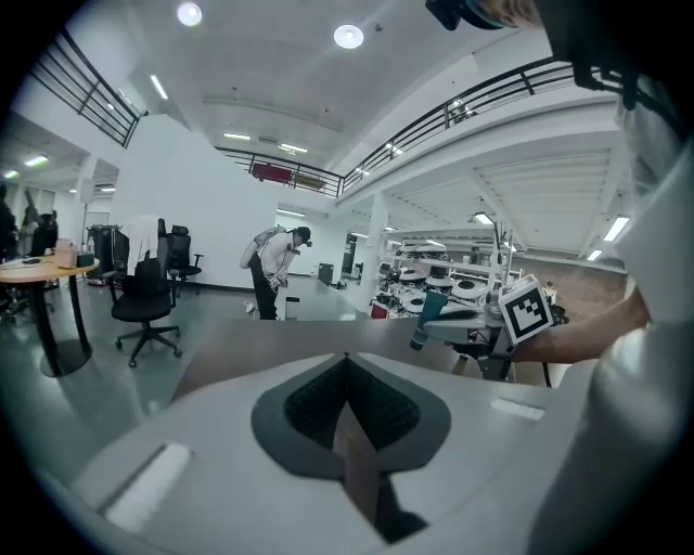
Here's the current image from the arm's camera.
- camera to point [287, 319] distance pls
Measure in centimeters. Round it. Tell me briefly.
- Point [287, 319] sits 229 cm from the camera.
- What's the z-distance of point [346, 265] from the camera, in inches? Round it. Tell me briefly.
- From the viewpoint of this photo, point [346, 265] is 254 in away.
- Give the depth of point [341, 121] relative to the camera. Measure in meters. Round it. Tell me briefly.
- Looking through the camera, point [341, 121] is about 4.59 m away.
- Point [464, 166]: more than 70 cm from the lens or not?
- yes
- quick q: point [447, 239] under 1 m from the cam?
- no
